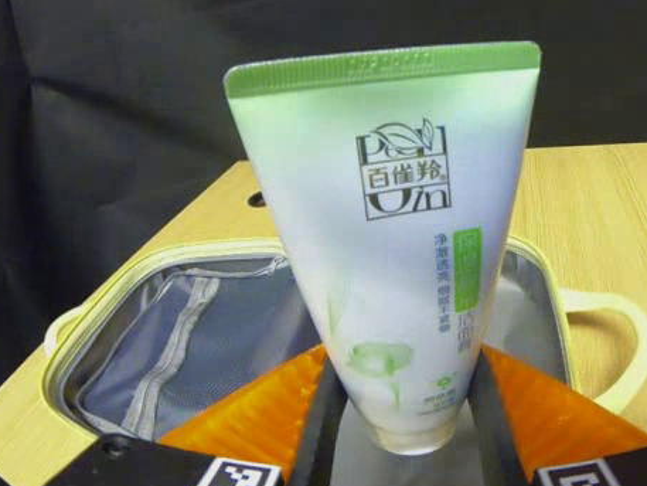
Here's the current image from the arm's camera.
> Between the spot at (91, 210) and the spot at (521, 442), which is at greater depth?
the spot at (91, 210)
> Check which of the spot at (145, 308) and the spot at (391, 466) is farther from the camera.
the spot at (145, 308)
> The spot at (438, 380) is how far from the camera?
approximately 0.117 meters
